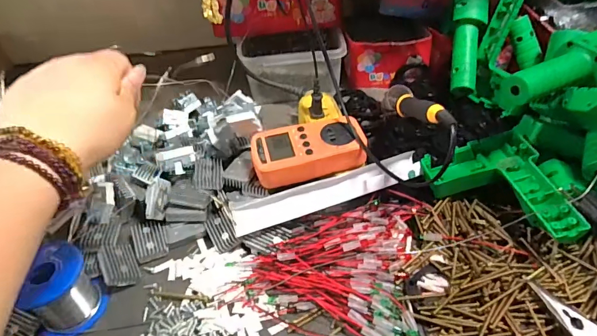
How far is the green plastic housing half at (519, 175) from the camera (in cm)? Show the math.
Opposite edges: (443, 175), (590, 228)
Real span ≈ 16.5 cm
Span in the image = √((590 - 443)² + (228 - 175)²) = 156 px
Focal length ≈ 400 px
Distance from the camera = focal length · real span / span in the image = 400 · 16.5 / 156 = 42.3 cm
